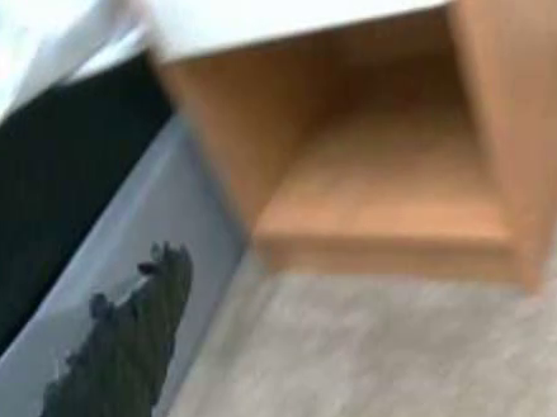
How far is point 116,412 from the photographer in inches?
3.92

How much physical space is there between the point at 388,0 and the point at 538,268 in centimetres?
27.7

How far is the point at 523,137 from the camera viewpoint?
0.604 meters

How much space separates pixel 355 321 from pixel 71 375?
675mm

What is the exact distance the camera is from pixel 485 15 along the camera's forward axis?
0.539 m

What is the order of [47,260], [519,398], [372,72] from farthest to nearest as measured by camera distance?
1. [372,72]
2. [47,260]
3. [519,398]

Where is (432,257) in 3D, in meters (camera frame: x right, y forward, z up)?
(0.177, 0.690, -0.042)

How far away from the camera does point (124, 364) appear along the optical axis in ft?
0.339

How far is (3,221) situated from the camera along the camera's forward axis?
2.342ft

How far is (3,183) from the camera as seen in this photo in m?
0.714

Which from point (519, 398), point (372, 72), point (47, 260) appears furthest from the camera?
point (372, 72)

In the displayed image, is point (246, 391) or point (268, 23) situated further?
point (246, 391)

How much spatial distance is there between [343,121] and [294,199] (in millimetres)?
129

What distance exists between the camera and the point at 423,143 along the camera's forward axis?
2.554 ft

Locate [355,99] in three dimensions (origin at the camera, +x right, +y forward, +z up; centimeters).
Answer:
(11.9, 92.9, 12.2)

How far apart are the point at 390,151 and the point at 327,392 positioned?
25.4 centimetres

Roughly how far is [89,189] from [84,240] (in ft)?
0.150

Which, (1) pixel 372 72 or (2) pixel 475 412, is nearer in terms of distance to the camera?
(2) pixel 475 412

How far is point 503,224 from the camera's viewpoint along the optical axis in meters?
0.621

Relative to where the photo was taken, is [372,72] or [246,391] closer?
[246,391]

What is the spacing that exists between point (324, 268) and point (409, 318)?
150mm

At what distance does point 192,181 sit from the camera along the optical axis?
876 millimetres

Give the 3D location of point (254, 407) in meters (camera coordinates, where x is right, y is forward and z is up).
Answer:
(-0.026, 0.746, -0.180)
